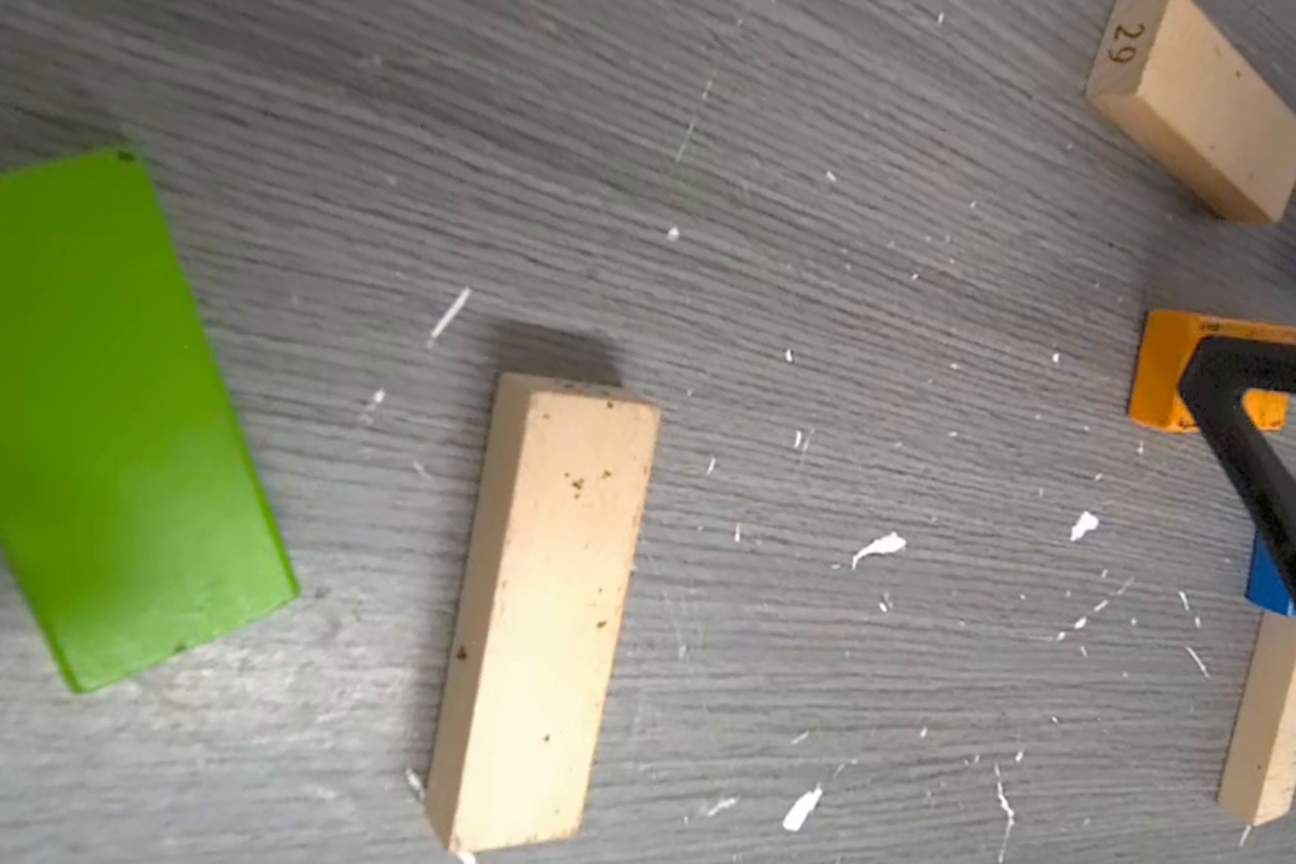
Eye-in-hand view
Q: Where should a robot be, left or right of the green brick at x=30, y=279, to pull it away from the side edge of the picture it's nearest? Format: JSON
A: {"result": "right"}
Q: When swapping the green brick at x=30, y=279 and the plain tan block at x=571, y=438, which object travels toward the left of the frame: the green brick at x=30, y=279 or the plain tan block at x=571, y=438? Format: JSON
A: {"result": "the plain tan block"}
